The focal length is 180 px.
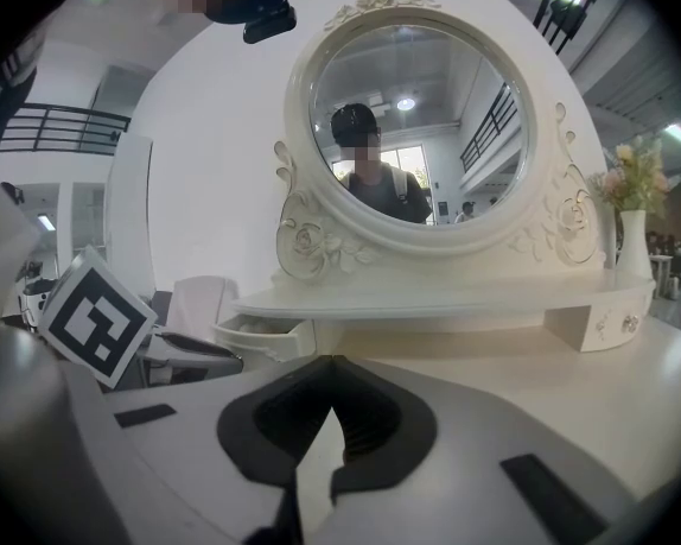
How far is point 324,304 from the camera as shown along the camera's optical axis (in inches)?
9.75

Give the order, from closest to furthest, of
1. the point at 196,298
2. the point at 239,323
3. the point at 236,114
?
the point at 239,323
the point at 236,114
the point at 196,298

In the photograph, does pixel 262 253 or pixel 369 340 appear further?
pixel 262 253

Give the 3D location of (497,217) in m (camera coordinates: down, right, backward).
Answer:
(-0.085, 0.252, -0.228)

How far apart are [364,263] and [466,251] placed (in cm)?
17.3

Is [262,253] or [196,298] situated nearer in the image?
[262,253]

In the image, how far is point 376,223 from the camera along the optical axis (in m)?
0.289

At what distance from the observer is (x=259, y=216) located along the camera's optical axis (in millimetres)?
436

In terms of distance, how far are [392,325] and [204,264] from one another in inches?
25.76

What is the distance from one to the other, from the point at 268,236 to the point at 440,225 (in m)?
0.387

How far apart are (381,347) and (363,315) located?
112mm

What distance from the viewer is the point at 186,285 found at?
24.24 inches

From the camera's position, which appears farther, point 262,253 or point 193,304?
point 193,304

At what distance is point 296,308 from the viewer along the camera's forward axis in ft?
0.777

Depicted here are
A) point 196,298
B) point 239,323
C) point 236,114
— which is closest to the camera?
point 239,323

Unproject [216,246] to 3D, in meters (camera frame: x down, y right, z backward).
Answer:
(-0.085, -0.411, -0.521)

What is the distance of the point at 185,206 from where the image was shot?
571 millimetres

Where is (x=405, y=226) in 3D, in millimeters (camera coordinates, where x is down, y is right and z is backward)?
(-74, 104, -275)

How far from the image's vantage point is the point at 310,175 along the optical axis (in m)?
0.315

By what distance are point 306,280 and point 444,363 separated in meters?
0.284

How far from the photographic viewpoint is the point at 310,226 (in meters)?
0.333

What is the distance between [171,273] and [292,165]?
869 millimetres

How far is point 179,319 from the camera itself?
24.80 inches
